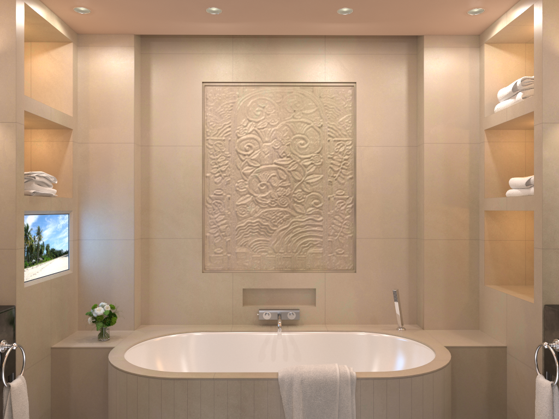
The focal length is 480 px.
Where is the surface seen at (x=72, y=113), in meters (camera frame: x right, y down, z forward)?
(-1.33, -0.62, 3.12)

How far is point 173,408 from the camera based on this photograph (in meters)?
2.30

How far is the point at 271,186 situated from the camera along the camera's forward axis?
3.39 meters

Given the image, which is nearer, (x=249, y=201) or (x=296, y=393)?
(x=296, y=393)

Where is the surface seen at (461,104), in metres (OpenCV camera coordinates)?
(1.21, -0.70, 3.22)

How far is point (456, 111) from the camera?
322 cm

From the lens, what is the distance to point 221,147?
3383 millimetres

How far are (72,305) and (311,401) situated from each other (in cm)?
173

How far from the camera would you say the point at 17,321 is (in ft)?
8.04

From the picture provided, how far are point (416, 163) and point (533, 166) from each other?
728mm

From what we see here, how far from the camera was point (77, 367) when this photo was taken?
2.82 meters

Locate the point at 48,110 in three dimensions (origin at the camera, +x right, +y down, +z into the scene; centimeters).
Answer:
(-133, -57, 279)

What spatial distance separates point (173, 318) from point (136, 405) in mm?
1017

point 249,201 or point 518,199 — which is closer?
point 518,199

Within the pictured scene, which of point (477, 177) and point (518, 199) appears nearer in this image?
point (518, 199)

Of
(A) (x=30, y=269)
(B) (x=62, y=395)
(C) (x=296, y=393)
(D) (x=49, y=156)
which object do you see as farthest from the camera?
(D) (x=49, y=156)

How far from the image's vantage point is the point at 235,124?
11.1ft

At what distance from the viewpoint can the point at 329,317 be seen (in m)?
3.36

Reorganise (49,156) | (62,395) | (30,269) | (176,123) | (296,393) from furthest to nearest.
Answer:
(176,123) > (49,156) > (62,395) > (30,269) > (296,393)

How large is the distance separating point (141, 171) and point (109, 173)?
9.0 inches

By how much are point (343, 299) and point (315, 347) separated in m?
0.40

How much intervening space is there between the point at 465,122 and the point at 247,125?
1469 mm

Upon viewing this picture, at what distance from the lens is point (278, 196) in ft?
11.1
